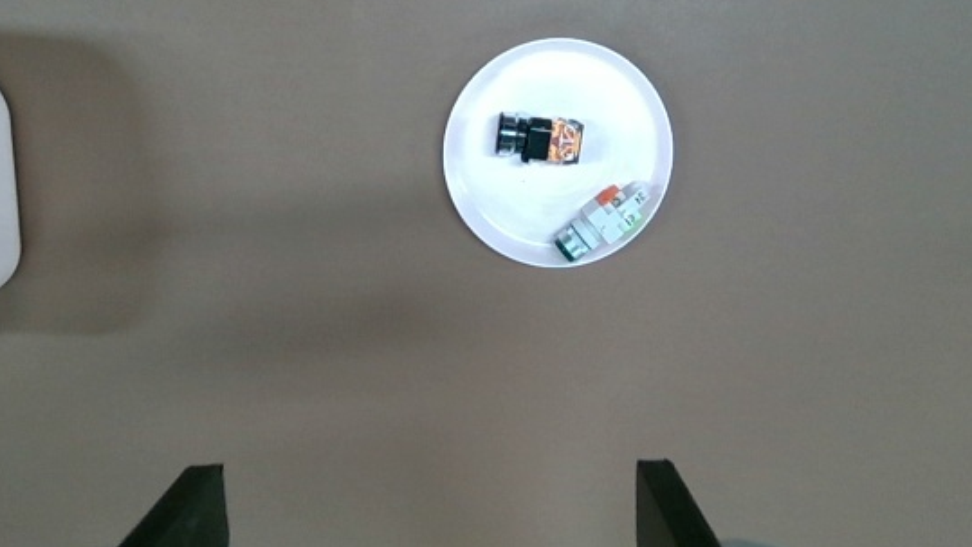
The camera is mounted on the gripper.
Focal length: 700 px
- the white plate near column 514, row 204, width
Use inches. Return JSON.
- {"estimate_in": 7.2}
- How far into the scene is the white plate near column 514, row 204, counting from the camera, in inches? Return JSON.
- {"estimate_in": 23.0}
